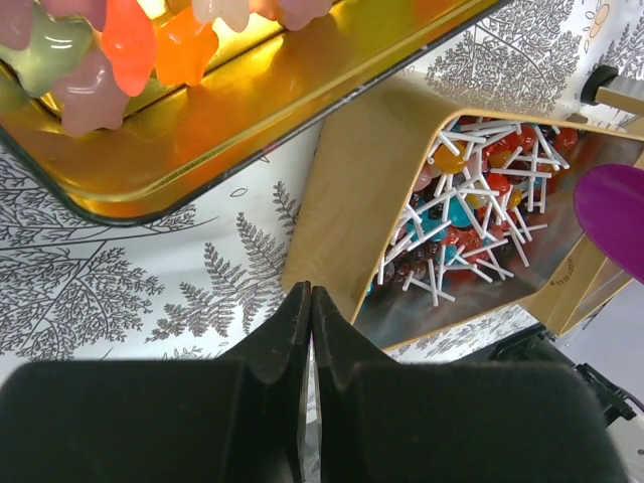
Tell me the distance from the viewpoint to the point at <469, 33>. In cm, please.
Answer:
I'd say 16.6 centimetres.
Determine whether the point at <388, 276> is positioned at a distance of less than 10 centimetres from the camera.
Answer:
No.
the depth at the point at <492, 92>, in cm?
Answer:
The depth is 19.8 centimetres.
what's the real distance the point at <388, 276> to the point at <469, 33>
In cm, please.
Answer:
About 11.9 centimetres.
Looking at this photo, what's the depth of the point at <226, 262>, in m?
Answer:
Maybe 0.169 metres.
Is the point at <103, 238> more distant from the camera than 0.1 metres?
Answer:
Yes.
